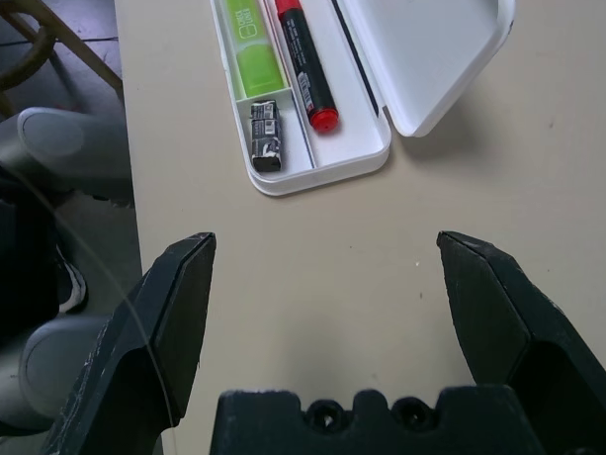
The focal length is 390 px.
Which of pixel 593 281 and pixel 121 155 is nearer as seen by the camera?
pixel 593 281

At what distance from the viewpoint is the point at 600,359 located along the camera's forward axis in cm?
18.8

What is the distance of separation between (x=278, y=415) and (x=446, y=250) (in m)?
0.075

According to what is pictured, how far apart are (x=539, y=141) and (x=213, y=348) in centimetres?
22.1

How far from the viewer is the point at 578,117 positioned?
23.5 cm

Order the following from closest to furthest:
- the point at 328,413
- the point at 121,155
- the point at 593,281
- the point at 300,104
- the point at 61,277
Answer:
the point at 328,413, the point at 593,281, the point at 300,104, the point at 121,155, the point at 61,277

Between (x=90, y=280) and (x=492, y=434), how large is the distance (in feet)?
3.706

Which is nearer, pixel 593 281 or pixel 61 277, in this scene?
pixel 593 281

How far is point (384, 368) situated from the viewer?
19.2 cm

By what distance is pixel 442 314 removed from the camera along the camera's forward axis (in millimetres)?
200

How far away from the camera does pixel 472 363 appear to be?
0.325 feet

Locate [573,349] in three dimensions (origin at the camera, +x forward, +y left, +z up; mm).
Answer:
(75, -52, -23)

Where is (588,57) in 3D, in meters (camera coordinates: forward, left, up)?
(0.249, -0.183, 0.109)

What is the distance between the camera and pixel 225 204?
230 mm

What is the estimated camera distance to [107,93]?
1.216m

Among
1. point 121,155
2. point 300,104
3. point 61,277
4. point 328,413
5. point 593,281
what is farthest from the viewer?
point 61,277

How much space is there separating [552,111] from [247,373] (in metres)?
0.235

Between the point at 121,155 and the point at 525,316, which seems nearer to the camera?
the point at 525,316

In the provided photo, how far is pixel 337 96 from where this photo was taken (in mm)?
248

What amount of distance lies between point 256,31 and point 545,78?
0.623 feet

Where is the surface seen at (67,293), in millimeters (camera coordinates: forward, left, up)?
(960, 589, -164)

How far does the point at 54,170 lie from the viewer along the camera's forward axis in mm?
394

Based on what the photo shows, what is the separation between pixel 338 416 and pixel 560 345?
0.151ft
